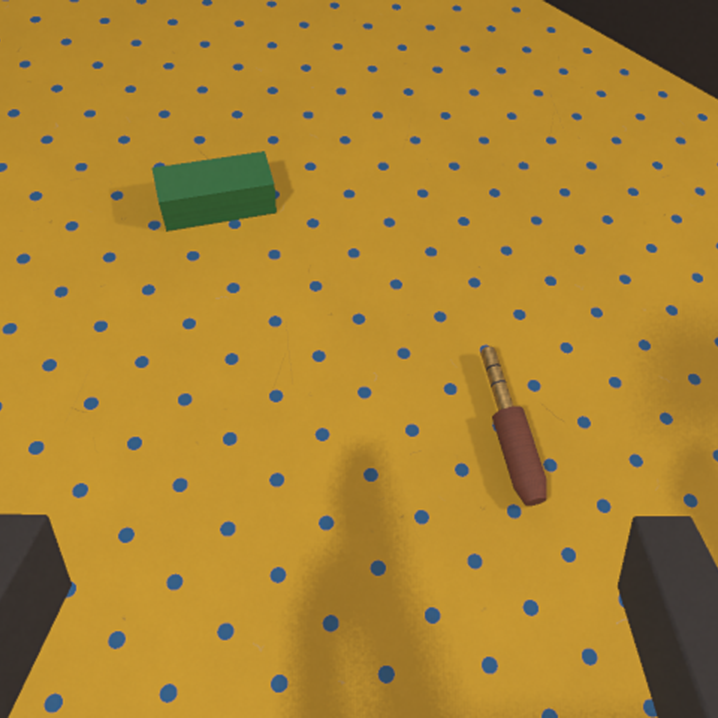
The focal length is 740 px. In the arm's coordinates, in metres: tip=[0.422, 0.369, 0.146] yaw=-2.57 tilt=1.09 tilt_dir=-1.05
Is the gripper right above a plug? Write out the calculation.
Plug: at (515, 437)
Going straight down, the gripper lands at: (331, 673)
Offset right in the picture ≈ 0.065 m
Offset up in the picture ≈ 0.082 m
Picture right, in the arm's axes = (cos(yaw), sin(yaw)) = (cos(-2.57), sin(-2.57)) = (-0.841, -0.541)
Picture up, in the arm's axes = (-sin(yaw), cos(yaw)) = (0.541, -0.841)
Move = offset right × picture right + offset up × picture up = 0.065 × (-0.841, -0.541) + 0.082 × (0.541, -0.841) = (-0.010, -0.104) m
Goal = tip + move = (0.422, 0.369) + (-0.010, -0.104) = (0.412, 0.265) m
Length of the move = √((-0.010)² + (-0.104)²) = 0.104 m
Lined up (within 0.02 m)? 0.104 ≥ 0.02, so no
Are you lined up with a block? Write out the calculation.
Block: at (214, 190)
Going straight down, the gripper lands at: (331, 673)
Offset right in the picture ≈ -0.060 m
Offset up in the picture ≈ 0.190 m
Picture right, in the arm's axes = (cos(yaw), sin(yaw)) = (cos(-2.57), sin(-2.57)) = (-0.841, -0.541)
Picture up, in the arm's axes = (-sin(yaw), cos(yaw)) = (0.541, -0.841)
Move = offset right × picture right + offset up × picture up = -0.060 × (-0.841, -0.541) + 0.190 × (0.541, -0.841) = (0.153, -0.127) m
Goal = tip + move = (0.422, 0.369) + (0.153, -0.127) = (0.575, 0.242) m
Length of the move = √(0.153² + (-0.127)²) = 0.199 m
Lined up (within 0.02 m)? 0.199 ≥ 0.02, so no
